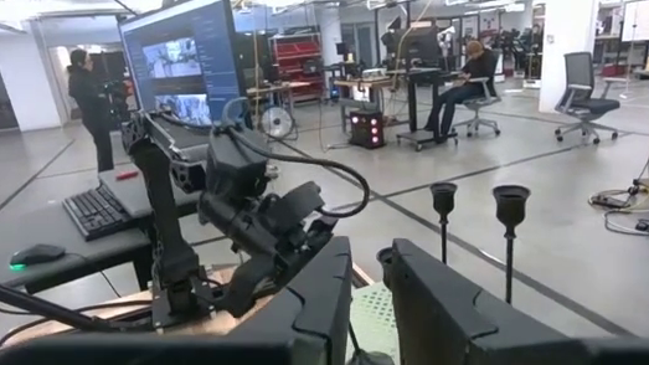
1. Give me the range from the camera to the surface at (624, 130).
501 centimeters.
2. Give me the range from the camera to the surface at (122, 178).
139 centimeters.
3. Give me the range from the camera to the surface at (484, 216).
315 centimeters.
